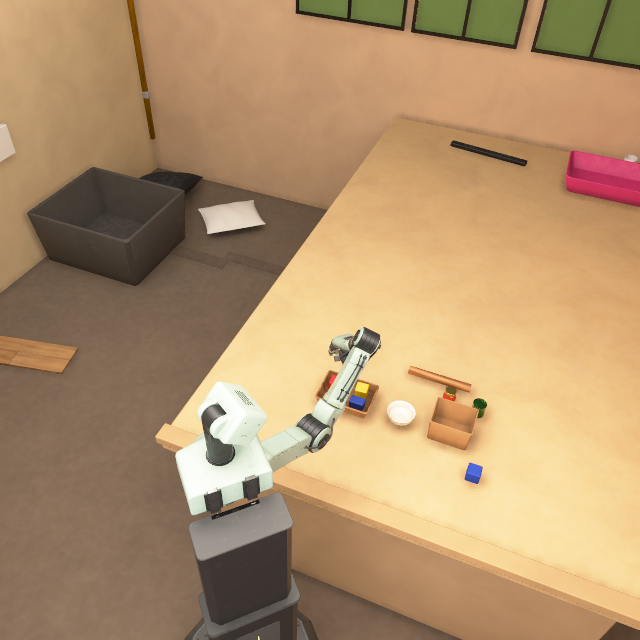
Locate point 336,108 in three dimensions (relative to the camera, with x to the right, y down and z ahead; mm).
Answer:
(125, -1601, 4519)

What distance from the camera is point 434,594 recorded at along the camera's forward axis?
8.076 feet

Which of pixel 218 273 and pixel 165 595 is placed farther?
pixel 218 273

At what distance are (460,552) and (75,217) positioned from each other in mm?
3912

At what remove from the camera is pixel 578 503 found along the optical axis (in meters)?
2.09

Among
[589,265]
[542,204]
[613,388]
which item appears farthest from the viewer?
[542,204]

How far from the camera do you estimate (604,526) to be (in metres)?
2.03

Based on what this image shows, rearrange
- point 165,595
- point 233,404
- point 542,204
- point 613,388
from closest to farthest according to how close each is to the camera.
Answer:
point 233,404
point 613,388
point 165,595
point 542,204

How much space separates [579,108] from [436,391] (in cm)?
251.0

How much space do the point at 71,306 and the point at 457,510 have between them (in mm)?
3109

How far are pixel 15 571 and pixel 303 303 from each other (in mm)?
1835

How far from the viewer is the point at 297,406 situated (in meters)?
2.37

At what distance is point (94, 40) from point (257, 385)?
3.32 m

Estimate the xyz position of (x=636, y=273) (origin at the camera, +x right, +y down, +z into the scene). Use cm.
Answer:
(163.4, -24.0, 308.1)

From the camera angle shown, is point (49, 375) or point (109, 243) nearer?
point (49, 375)

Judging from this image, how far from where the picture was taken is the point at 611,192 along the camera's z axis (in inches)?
139.63

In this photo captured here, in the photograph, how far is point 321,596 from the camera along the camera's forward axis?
2.75 m

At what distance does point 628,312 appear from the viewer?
285.3cm

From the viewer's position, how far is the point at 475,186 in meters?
3.67

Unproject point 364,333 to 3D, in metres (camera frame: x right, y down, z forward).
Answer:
(0.138, 0.042, 1.852)

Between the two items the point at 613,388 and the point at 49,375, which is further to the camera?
the point at 49,375

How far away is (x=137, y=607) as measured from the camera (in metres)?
2.69

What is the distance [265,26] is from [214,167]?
53.77 inches
